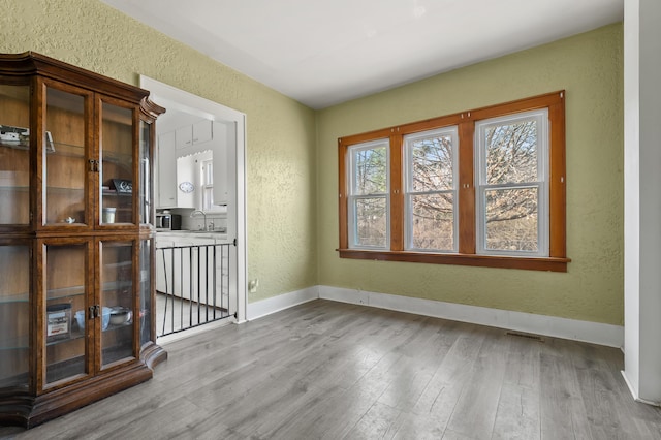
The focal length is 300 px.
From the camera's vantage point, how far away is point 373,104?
12.9ft

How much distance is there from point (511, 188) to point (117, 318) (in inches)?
141

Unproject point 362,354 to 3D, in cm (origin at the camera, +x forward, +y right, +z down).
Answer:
(246, 26, 110)

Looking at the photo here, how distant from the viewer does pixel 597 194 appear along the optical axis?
263 centimetres

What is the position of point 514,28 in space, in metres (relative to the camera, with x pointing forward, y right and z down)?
(2.60, 1.60, -1.66)

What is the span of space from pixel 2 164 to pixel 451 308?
12.6 feet

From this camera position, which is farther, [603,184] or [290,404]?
[603,184]

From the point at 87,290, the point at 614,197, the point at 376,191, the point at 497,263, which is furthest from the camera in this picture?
the point at 376,191

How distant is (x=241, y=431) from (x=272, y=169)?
2.78m

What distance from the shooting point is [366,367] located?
7.38 feet

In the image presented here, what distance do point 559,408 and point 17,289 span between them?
3189 mm

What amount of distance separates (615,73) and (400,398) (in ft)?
10.3

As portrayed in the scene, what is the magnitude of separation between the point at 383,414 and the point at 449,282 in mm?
2017

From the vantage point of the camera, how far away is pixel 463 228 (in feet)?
10.8

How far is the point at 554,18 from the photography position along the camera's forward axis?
2475mm

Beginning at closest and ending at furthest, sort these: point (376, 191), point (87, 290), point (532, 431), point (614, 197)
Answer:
point (532, 431) < point (87, 290) < point (614, 197) < point (376, 191)

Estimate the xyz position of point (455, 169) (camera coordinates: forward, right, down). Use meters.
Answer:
(3.37, 1.41, -0.56)

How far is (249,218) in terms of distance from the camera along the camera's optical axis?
343 cm

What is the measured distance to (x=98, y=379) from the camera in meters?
1.86

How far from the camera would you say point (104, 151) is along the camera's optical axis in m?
2.01

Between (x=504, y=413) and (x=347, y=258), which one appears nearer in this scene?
(x=504, y=413)

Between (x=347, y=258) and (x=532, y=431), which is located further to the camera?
(x=347, y=258)

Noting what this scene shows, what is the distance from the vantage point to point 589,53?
2.65 metres
